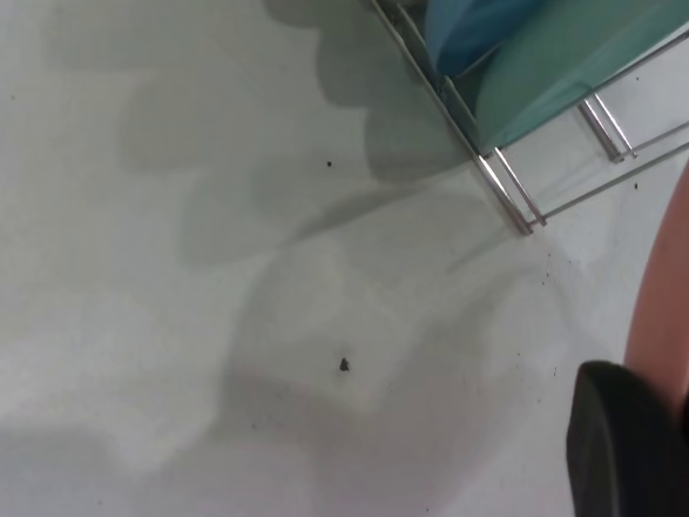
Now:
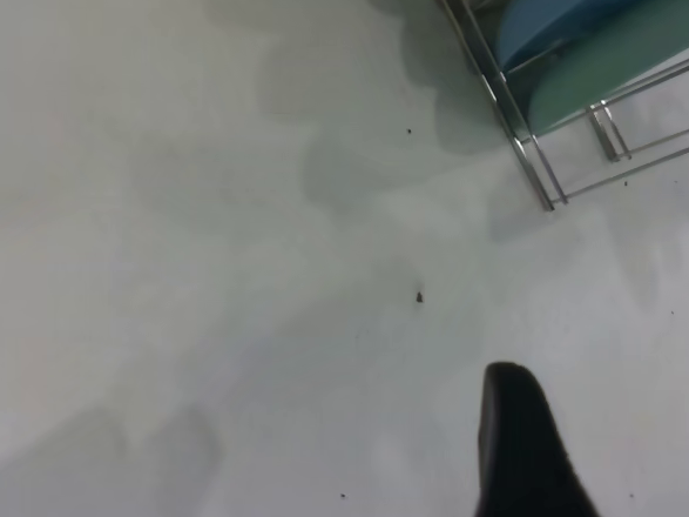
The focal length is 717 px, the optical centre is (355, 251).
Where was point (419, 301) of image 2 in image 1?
[345, 370]
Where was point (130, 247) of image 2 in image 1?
out of view
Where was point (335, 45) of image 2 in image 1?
[225, 73]
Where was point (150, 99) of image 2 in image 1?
out of view
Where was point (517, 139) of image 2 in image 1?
[478, 154]
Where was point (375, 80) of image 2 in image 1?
[281, 109]
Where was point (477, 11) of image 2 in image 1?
[410, 9]
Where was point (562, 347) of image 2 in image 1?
[551, 399]
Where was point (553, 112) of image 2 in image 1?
[497, 126]
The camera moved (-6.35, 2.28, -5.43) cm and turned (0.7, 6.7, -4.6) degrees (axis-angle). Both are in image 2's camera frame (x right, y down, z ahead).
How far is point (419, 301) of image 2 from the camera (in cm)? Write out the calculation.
Match in image 1: (345, 370)
Lens distortion: small
Without the rotation = (345, 370) rotated by (-0.7, -6.7, 4.6) degrees = (251, 376)
Shift in x = 251 - 419 = -168 px
Pixels from centre = 251 - 355 = -104 px
Depth = (focal length * move right - pixels from centre * move ahead) / shift = (717 * (-6.35) - (-104) * (-5.43)) / (-168) = (-4552.95 - 564.72) / (-168) = -5117.67 / (-168) = 30.5 cm
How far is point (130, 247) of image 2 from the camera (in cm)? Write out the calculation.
Match in image 1: out of view, so can't triangulate
Depth: about 23.2 cm
